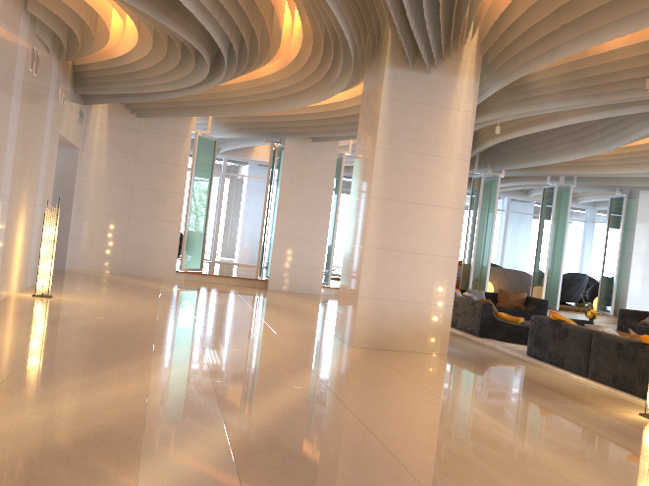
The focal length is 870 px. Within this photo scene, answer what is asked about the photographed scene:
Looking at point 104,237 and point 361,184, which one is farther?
point 104,237

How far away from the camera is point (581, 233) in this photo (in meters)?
29.8

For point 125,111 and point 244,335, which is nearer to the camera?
point 244,335

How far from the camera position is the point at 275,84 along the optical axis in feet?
49.8

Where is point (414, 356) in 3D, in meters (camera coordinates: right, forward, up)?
(1.10, 10.49, -1.38)

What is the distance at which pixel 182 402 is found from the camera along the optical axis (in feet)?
20.9

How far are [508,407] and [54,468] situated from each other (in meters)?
4.28

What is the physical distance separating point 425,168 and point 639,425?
15.2 ft

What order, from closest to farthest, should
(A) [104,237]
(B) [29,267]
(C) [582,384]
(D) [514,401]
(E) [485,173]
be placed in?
(D) [514,401], (C) [582,384], (B) [29,267], (A) [104,237], (E) [485,173]

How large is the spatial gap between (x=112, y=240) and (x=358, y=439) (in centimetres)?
1509

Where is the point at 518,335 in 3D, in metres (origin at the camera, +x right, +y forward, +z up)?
(3.03, 13.36, -1.44)

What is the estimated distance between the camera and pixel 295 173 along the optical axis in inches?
799

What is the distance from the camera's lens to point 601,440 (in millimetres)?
6490

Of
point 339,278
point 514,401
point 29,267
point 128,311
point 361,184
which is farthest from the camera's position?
point 339,278

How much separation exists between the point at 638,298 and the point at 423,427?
1726 cm

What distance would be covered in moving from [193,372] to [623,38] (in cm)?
617

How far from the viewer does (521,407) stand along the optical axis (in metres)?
7.60

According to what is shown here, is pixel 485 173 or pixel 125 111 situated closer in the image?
pixel 125 111

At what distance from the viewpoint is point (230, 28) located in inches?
422

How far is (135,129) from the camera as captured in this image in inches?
786

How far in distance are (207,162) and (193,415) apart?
15.3m

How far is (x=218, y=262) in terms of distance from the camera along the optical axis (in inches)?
1088

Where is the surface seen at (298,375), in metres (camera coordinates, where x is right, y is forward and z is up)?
(-0.23, 8.14, -1.23)
